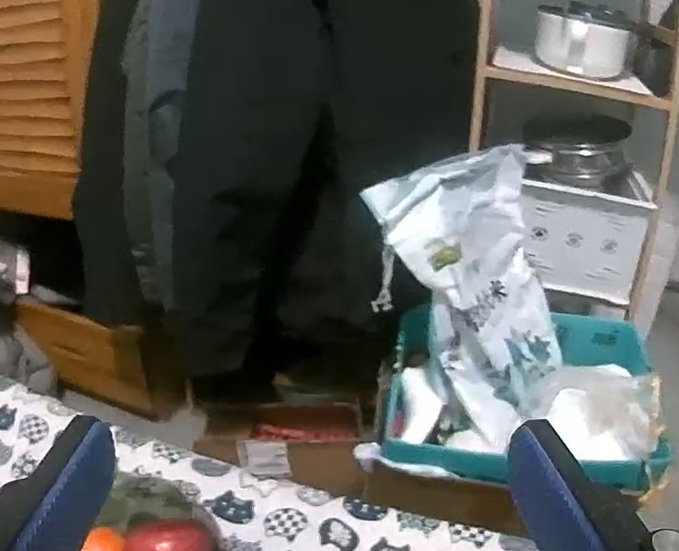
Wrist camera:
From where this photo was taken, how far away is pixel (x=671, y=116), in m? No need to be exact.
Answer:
It's roughly 0.68 metres from the lens.
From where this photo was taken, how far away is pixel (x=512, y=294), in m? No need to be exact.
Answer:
It's roughly 0.72 metres from the lens.
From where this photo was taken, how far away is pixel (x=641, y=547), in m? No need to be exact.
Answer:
It's roughly 0.07 metres from the lens.
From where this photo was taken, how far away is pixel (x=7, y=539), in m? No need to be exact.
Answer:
It's roughly 0.07 metres from the lens.
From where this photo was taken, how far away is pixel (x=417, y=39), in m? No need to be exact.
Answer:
It's roughly 0.71 metres from the lens.
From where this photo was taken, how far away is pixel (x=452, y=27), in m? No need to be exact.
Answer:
It's roughly 0.79 metres from the lens.
